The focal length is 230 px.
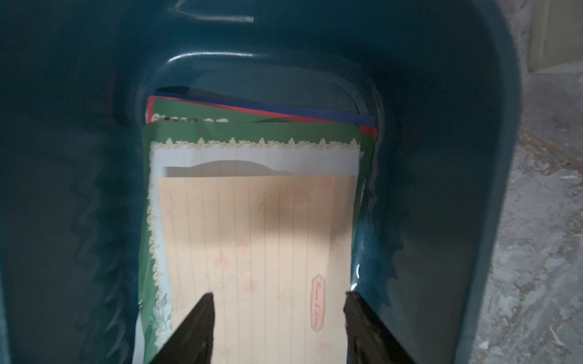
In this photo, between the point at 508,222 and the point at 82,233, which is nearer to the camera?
the point at 82,233

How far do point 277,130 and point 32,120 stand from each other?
0.09 meters

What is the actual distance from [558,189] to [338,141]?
0.14 metres

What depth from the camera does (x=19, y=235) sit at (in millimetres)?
80

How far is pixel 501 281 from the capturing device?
0.15m

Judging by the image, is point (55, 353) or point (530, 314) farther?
point (530, 314)

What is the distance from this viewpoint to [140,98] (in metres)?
0.12

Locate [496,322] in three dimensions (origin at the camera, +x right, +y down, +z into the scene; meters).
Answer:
(0.133, 0.085, 0.159)

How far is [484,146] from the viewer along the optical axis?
0.245 ft

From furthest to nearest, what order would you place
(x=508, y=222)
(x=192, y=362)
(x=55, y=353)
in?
(x=508, y=222), (x=55, y=353), (x=192, y=362)

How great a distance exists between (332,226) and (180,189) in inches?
3.30

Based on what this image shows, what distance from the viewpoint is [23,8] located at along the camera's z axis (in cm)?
6.6

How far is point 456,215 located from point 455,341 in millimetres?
39

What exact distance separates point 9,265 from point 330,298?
0.455ft

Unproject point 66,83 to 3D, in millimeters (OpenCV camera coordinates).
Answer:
(-88, -36, 86)

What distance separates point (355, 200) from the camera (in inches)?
5.07

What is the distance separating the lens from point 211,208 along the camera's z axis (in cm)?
12.4

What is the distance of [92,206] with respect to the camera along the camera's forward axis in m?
0.10

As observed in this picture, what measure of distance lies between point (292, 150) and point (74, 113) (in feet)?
0.31

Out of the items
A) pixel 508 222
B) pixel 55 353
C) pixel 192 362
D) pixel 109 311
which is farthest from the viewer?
pixel 508 222

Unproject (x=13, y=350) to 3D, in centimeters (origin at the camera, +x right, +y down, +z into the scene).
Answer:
(-10.2, 5.8, 8.3)

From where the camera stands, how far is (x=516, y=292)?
15.5 centimetres

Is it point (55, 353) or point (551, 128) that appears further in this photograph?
point (551, 128)
